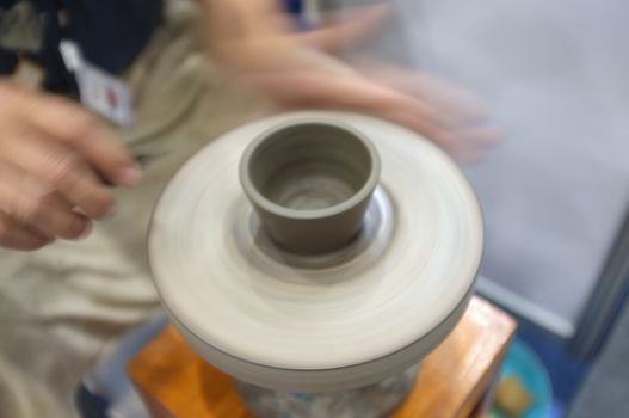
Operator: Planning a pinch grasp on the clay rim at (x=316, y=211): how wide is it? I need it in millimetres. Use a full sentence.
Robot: In reality, the clay rim at (x=316, y=211) is 85 mm wide.
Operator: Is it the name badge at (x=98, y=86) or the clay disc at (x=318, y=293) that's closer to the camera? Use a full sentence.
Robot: Comparing the name badge at (x=98, y=86) and the clay disc at (x=318, y=293), the smaller distance from the camera belongs to the clay disc.
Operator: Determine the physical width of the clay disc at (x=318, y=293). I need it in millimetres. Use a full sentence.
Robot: In reality, the clay disc at (x=318, y=293) is 207 mm wide.
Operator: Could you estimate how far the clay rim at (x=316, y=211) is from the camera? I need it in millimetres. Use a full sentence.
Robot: In this image, the depth of the clay rim at (x=316, y=211) is roughly 582 mm.
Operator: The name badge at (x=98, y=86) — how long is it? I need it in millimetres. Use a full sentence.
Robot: At its longest, the name badge at (x=98, y=86) measures roughly 103 mm.
